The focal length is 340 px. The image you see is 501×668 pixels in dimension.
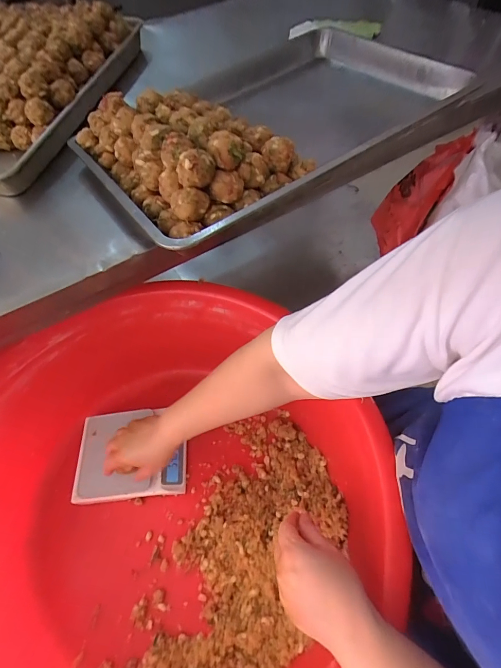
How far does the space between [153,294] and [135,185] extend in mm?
172

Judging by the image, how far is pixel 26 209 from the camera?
0.56 m

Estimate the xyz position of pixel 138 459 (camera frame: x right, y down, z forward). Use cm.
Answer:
(-16.2, 18.3, 49.5)

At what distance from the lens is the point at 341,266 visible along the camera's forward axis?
46.46 inches

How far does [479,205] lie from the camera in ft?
0.70

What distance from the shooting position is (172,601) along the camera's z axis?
505mm

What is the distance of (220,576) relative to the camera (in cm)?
50.6

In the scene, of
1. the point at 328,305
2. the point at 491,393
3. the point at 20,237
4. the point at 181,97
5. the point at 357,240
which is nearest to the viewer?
the point at 491,393

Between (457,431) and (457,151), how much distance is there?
87.1 cm

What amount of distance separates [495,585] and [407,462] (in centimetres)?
19.4

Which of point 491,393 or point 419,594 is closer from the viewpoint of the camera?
point 491,393

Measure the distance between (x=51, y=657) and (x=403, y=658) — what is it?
0.44 m

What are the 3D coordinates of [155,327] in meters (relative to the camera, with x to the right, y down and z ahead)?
(-0.175, -0.013, 0.628)

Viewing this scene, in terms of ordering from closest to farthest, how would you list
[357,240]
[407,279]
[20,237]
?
[407,279] < [20,237] < [357,240]

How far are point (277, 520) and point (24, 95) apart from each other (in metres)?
0.78

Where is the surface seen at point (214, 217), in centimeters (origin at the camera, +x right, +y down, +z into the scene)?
(-4.6, -14.8, 43.4)

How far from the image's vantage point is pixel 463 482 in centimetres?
22.4

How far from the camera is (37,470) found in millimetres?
575

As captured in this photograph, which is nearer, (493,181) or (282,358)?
(282,358)

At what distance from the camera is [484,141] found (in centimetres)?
80.0

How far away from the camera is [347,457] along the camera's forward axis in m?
0.47

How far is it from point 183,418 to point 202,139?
0.37m
